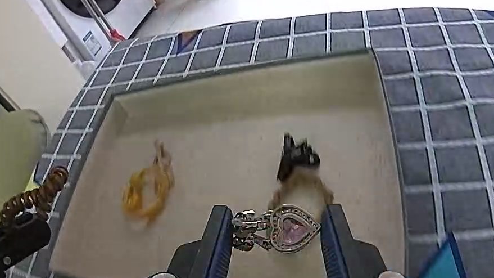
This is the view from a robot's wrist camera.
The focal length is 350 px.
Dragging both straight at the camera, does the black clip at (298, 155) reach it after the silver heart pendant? yes
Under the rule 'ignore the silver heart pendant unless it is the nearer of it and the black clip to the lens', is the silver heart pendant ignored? no
